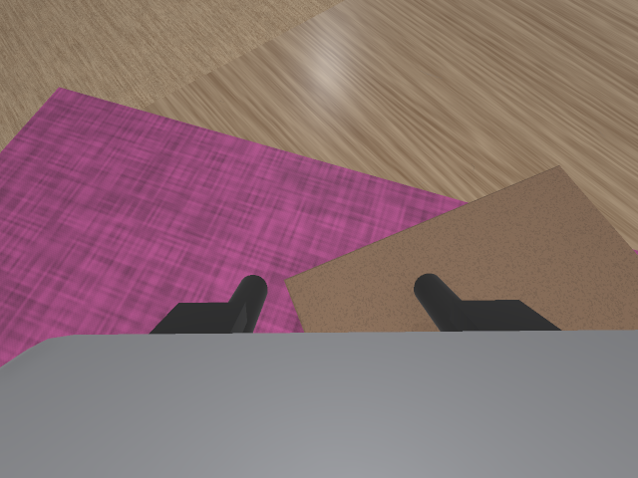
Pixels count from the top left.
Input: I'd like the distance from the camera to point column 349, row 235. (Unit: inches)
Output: 10.0 inches
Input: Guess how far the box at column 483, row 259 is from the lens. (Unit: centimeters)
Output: 14.9 centimeters
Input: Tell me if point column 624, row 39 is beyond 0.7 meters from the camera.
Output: No
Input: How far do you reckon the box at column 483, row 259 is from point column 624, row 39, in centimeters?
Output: 43.2 centimeters
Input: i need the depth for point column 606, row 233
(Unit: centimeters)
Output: 15.4 centimeters
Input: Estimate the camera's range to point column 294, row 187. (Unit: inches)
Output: 10.7 inches
